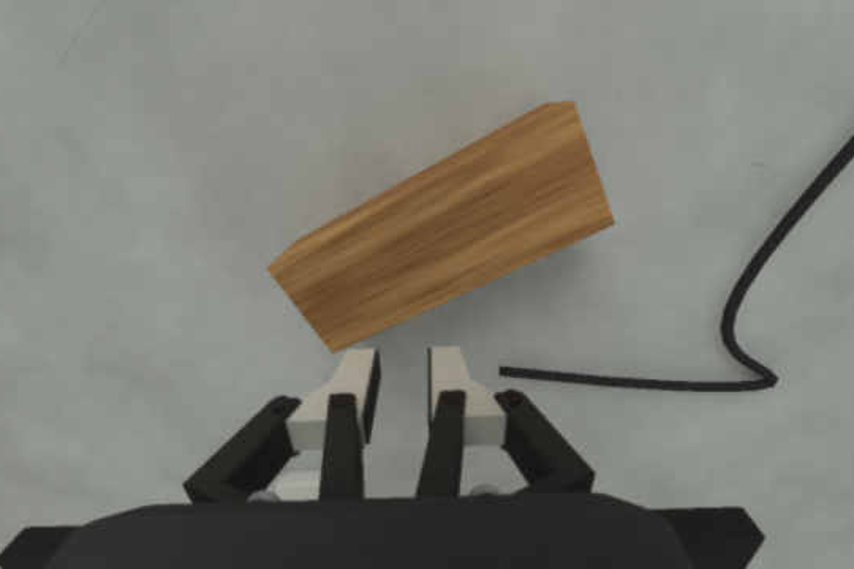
How far sideways must you move the gripper to be aligned with the block seen at x=448, y=228? Answer in centimeters. Digits only. Count right as positive. -> 1.3
Lateral offset direction of the spot at x=682, y=376 relative to the TCP: left or right? -> right
Would the spot at x=682, y=376 remain out ahead of the end effector after it moves 1.2 centimeters forward? -> Yes
Based on the wrist camera, what up or down move of the end effector aligns it with the block seen at x=448, y=228? Answer in centimeters. Digits only. Count down as positive. -> -4.3
